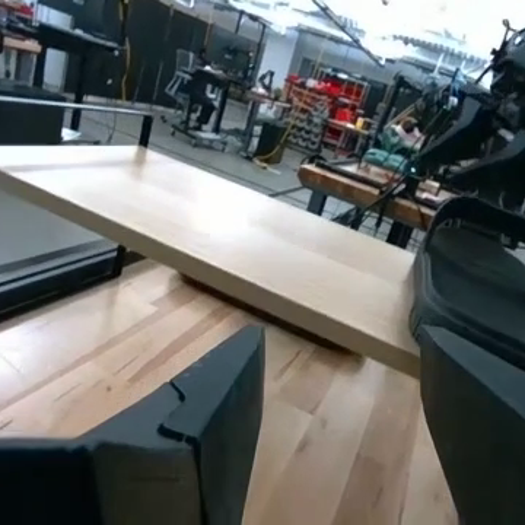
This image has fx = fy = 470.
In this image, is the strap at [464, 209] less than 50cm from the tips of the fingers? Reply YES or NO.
YES
